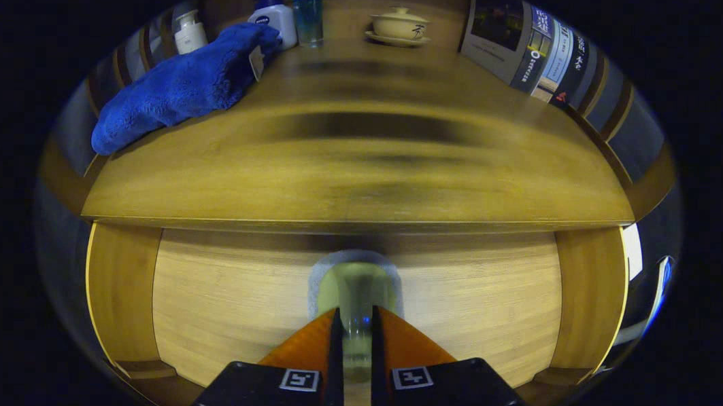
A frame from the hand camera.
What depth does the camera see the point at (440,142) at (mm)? 107 millimeters
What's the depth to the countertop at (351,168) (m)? 0.096 meters
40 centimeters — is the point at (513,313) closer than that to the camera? yep
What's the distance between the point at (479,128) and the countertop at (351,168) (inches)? 3.4 inches
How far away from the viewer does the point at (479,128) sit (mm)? 117 millimeters
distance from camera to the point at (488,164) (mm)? 101 millimeters
